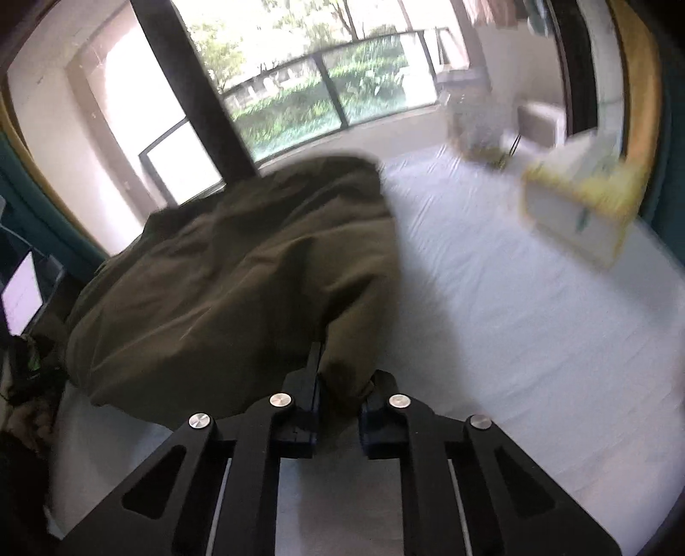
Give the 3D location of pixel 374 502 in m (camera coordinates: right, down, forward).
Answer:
(0.017, 0.112, 0.100)

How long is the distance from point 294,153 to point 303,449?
70.21 inches

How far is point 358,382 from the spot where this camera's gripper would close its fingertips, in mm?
43

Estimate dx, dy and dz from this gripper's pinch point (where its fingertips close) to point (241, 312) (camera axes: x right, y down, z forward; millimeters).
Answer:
(-51, -22, -2)

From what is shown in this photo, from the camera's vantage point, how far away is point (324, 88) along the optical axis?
4.436 ft

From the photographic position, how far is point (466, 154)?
261 millimetres

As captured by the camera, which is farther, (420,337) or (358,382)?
(420,337)

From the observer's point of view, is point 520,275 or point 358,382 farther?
point 520,275

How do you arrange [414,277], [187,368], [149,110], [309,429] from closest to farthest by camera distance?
[309,429]
[187,368]
[414,277]
[149,110]

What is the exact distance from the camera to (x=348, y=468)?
0.388 ft

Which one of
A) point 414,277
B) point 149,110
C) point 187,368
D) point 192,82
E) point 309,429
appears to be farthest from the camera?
point 149,110

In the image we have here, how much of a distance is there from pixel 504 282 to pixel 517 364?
6.2 centimetres

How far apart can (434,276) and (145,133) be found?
2101 mm

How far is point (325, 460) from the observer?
12.5cm

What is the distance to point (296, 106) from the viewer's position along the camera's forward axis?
1422 millimetres

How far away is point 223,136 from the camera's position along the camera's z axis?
0.370 meters

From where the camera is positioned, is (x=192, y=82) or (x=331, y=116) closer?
(x=192, y=82)

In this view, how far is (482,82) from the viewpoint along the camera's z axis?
0.667 feet

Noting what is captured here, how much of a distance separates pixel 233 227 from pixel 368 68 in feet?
5.610

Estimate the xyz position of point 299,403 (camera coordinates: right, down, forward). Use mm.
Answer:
(-13, 38, 76)

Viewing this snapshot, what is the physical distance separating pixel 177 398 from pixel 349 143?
171.4cm

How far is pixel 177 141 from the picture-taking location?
1.395 metres

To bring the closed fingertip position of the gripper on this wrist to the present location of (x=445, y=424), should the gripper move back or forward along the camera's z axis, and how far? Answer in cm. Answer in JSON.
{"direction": "back", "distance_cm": 6.1}

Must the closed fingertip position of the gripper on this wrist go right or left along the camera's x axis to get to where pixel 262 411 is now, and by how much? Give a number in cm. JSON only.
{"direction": "left", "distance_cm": 2.5}

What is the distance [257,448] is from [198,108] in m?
0.486

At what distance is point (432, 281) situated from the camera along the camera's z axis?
189 millimetres

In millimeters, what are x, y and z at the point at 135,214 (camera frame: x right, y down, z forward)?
(-1468, -497, 1422)
